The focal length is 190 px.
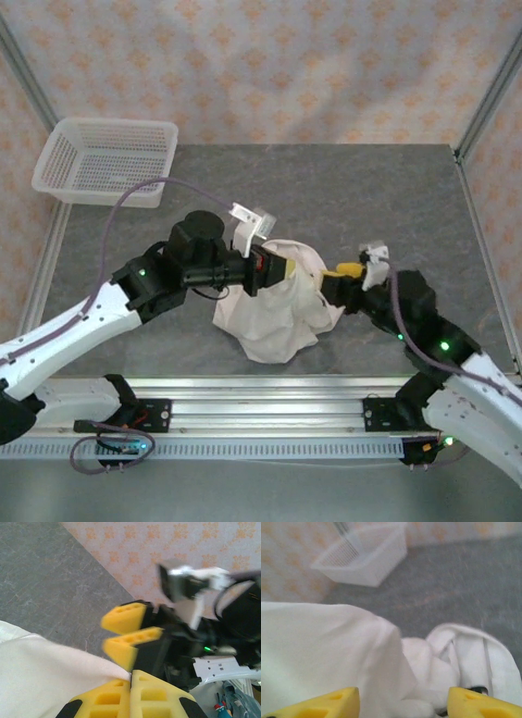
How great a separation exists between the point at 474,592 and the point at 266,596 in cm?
67.9

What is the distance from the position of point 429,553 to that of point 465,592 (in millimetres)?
262

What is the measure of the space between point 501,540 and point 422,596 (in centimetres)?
27.8

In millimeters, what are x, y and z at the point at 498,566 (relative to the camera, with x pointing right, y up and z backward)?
(262, 132, -459)

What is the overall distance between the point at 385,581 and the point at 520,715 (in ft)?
2.009

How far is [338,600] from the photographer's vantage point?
0.702 m

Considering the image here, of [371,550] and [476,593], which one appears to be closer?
[476,593]

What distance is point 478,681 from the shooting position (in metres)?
0.278

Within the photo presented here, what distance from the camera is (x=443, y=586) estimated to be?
49.9 cm

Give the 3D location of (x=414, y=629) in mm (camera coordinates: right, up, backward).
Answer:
(53, -21, -442)

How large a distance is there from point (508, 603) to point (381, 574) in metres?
0.385

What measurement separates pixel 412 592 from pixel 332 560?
1.458 ft

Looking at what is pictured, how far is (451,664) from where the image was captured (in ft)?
1.046

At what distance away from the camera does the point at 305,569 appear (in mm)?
785

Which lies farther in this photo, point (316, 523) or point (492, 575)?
point (316, 523)

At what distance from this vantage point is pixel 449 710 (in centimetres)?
8.9

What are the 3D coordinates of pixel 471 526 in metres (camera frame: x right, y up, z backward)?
(0.239, 0.279, -0.567)

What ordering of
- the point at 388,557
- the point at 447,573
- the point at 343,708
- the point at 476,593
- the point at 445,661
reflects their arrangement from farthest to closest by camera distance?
1. the point at 388,557
2. the point at 447,573
3. the point at 476,593
4. the point at 445,661
5. the point at 343,708

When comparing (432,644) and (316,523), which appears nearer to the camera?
(432,644)

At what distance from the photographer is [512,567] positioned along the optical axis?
0.436m

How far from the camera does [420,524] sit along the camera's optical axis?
65.6 cm

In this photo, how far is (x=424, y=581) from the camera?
0.554m

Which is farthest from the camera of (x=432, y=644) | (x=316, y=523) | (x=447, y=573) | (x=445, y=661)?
(x=316, y=523)
